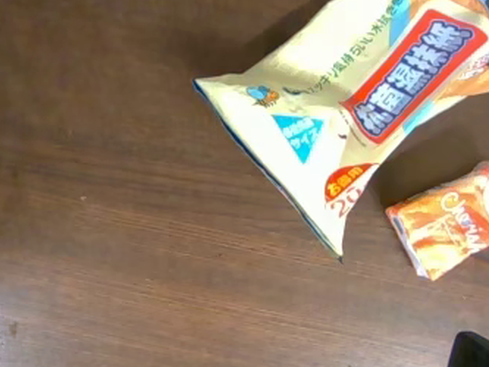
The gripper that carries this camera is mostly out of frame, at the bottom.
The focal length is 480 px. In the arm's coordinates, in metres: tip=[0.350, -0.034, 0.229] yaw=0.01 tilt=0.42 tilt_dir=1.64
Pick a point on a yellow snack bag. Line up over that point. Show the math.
Yellow snack bag: at (419, 40)
Where the gripper would land: (224, 231)
Offset right in the picture ≈ 0.114 m
Offset up in the picture ≈ 0.120 m
Picture right, in the arm's axes = (cos(yaw), sin(yaw)) = (cos(0.01), sin(0.01)) = (1.000, 0.010)
Picture up, in the arm's axes = (-sin(yaw), cos(yaw)) = (-0.010, 1.000)
Move = offset right * picture right + offset up * picture up = 0.114 * (1.000, 0.010) + 0.120 * (-0.010, 1.000) = (0.113, 0.121) m
Goal = tip + move = (0.350, -0.034) + (0.113, 0.121) = (0.463, 0.087) m
Distance to move = sqrt(0.113^2 + 0.121^2) = 0.166 m
Lined up already (within 0.02 m)? 0.166 >= 0.02, so no
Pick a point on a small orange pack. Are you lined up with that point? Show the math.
Small orange pack: at (461, 216)
Where the gripper would land: (224, 231)
Offset right in the picture ≈ 0.149 m
Offset up in the picture ≈ 0.015 m
Picture right, in the arm's axes = (cos(yaw), sin(yaw)) = (cos(0.01), sin(0.01)) = (1.000, 0.010)
Picture up, in the arm's axes = (-sin(yaw), cos(yaw)) = (-0.010, 1.000)
Move = offset right * picture right + offset up * picture up = 0.149 * (1.000, 0.010) + 0.015 * (-0.010, 1.000) = (0.149, 0.016) m
Goal = tip + move = (0.350, -0.034) + (0.149, 0.016) = (0.499, -0.018) m
Distance to move = sqrt(0.149^2 + 0.016^2) = 0.150 m
Lined up (within 0.02 m)? 0.150 >= 0.02, so no
